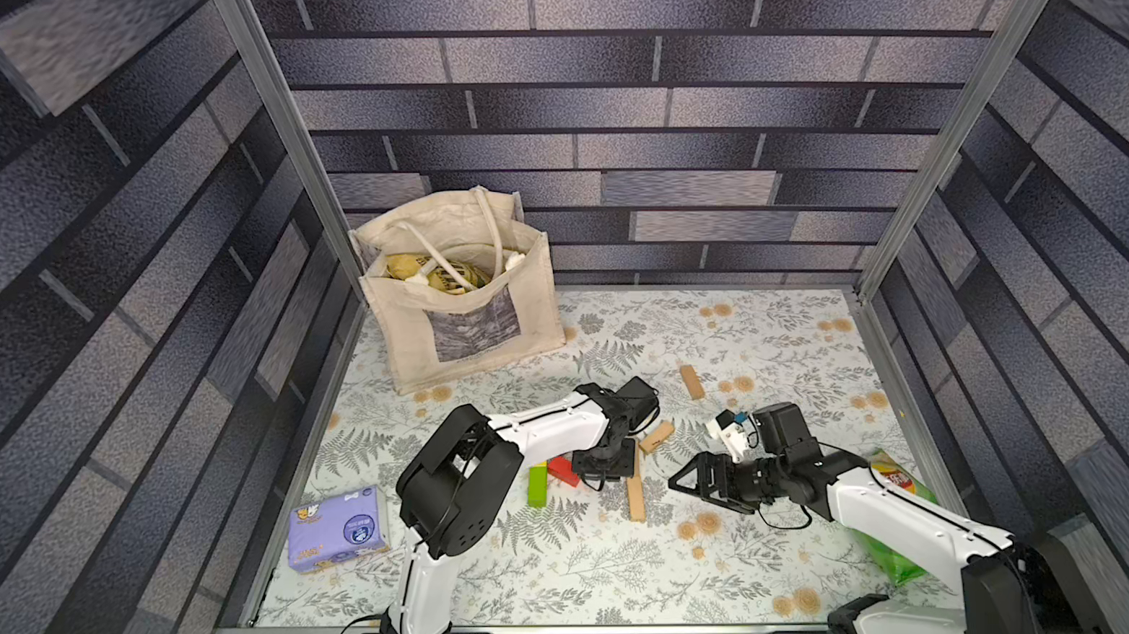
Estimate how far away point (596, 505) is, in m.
0.91
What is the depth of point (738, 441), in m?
0.81
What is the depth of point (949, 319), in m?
0.99
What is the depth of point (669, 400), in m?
1.04
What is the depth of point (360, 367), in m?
1.10
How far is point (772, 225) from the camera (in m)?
1.15
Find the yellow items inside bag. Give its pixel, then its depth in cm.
(401, 267), 92.3 cm
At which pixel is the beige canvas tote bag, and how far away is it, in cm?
(456, 283), 91.5 cm
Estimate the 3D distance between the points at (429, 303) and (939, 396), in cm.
97.0
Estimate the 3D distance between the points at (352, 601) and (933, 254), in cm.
121.6
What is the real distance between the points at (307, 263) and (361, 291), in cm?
27.3
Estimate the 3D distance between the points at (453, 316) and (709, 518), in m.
0.55
